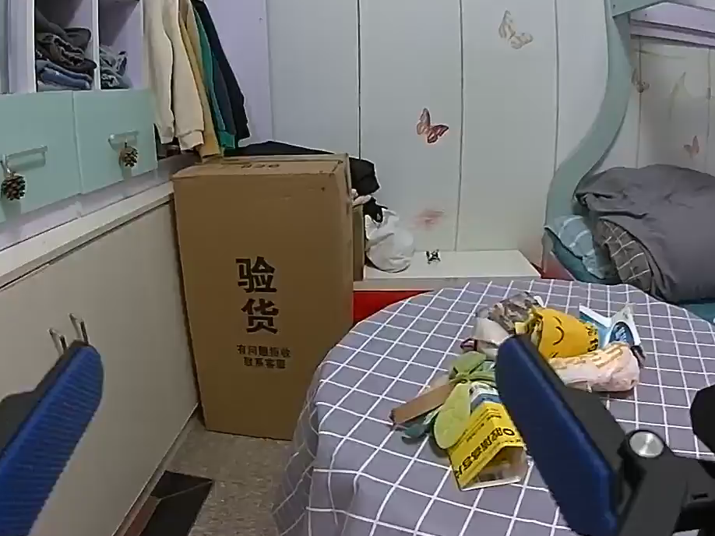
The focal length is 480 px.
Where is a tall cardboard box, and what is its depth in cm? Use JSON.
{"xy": [264, 230], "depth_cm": 122.4}
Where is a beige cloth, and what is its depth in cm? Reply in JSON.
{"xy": [186, 19], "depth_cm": 141.2}
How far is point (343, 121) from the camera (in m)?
1.835
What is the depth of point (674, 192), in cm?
134.1
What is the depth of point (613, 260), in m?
1.237
